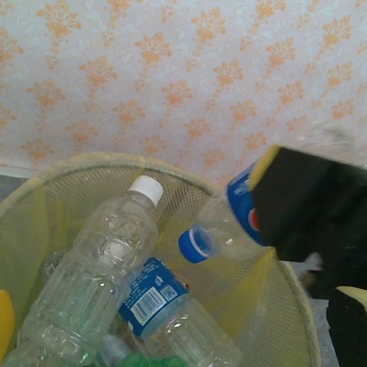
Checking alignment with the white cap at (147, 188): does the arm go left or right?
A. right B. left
B.
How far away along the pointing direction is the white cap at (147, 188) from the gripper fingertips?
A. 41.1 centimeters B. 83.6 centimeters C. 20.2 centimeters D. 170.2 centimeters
C.
